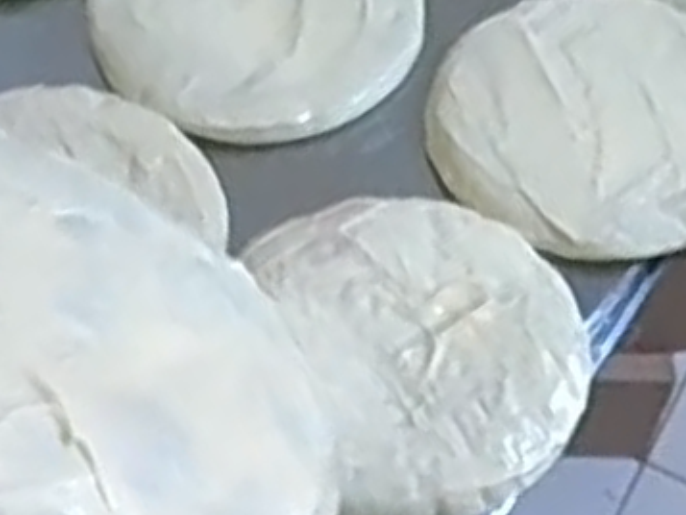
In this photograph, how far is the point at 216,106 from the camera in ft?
2.773

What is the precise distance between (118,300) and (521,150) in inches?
17.30

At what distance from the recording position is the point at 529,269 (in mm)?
766

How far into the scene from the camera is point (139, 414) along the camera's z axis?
0.376 m

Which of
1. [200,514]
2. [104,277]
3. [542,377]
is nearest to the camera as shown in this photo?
[200,514]

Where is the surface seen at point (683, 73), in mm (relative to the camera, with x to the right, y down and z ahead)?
(202, -109, 853)

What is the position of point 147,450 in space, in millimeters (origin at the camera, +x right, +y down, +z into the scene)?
(-51, 50, 367)

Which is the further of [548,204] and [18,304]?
[548,204]

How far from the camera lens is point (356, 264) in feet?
2.490

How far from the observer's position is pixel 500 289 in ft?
2.472

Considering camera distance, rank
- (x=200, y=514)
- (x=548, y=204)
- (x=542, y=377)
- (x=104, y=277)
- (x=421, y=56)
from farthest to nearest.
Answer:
(x=421, y=56) > (x=548, y=204) > (x=542, y=377) > (x=104, y=277) > (x=200, y=514)

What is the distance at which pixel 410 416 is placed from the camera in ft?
2.299

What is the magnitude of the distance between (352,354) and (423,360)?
36 mm

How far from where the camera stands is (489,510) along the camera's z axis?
2.256ft

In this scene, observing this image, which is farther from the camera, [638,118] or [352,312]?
[638,118]

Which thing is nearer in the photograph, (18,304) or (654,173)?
(18,304)

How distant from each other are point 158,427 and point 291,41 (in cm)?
52.2

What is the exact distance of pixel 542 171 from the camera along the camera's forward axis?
2.633 feet

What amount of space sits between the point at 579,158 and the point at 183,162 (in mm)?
225

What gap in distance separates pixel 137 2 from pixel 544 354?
0.351m

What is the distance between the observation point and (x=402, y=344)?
2.394ft

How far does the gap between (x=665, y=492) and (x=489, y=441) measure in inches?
33.68

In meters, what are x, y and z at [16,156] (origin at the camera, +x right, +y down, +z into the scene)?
(-0.104, -0.032, 0.449)
